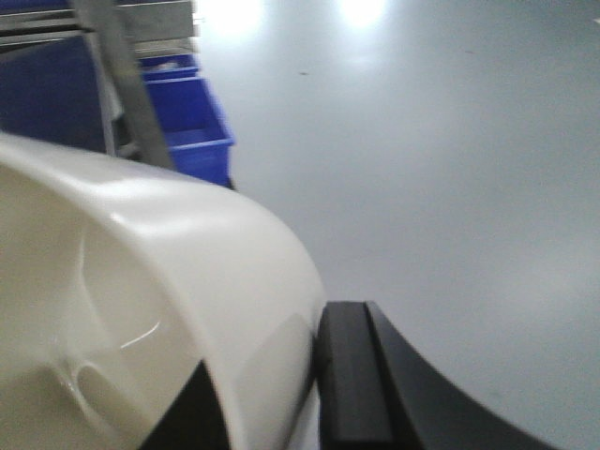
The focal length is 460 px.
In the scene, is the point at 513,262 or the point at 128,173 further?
the point at 513,262

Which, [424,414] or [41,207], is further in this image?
[41,207]

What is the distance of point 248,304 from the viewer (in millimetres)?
94

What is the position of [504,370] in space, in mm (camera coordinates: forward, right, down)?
(1135, 500, 393)

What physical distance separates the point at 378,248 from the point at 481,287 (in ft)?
0.971

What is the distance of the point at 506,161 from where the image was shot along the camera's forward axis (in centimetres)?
163.5

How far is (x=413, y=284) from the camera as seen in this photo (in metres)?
1.273

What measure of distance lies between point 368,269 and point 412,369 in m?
1.249

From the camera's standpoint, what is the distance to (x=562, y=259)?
135.6 cm

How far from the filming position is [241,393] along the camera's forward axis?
0.251 feet

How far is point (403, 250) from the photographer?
1.355m

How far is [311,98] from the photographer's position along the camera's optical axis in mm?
1891

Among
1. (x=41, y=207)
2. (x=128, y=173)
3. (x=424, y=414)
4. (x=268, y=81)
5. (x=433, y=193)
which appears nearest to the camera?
(x=424, y=414)

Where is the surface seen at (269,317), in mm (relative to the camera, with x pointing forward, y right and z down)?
(96, -6, 22)

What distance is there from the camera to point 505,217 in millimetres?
1440

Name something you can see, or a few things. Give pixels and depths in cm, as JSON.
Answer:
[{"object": "grey floor", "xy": [422, 169], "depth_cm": 161.1}, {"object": "white bin", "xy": [179, 244], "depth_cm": 8.5}]

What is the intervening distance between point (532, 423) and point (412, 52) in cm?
166.3

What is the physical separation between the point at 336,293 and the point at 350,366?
1.192m
